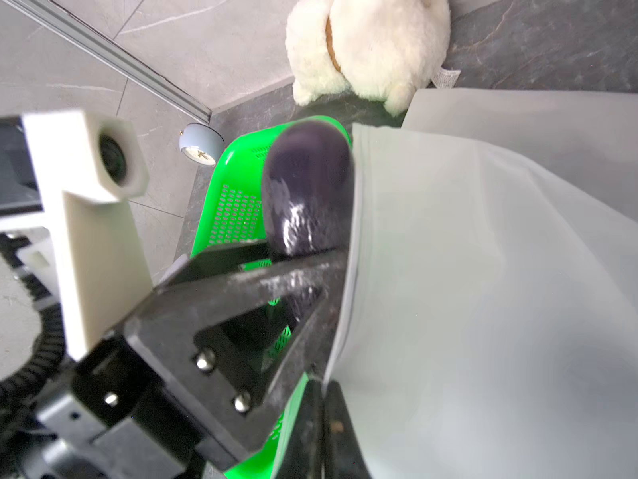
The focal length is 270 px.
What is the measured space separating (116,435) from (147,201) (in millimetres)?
740

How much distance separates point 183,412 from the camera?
0.092 m

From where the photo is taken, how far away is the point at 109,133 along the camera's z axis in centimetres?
10.1

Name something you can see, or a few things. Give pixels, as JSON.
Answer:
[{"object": "frosted bag", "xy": [537, 290]}]

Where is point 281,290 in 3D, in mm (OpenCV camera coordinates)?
(-14, 17, 98)

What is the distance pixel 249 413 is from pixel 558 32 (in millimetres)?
394

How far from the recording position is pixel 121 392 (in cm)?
8.8

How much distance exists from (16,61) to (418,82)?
29.06 inches

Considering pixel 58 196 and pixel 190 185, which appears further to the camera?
pixel 190 185

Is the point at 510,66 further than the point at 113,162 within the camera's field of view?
Yes

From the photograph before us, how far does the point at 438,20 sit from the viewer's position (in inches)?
11.05

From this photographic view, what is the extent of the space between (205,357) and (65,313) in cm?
4.5

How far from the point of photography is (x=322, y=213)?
104 millimetres

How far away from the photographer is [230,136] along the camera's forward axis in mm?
630

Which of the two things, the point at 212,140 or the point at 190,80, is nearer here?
the point at 212,140

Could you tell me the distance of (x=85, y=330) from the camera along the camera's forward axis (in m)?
0.089

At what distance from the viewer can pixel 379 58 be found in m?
0.279

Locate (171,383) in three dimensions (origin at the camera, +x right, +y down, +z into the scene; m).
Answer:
(-0.047, 0.043, 0.087)
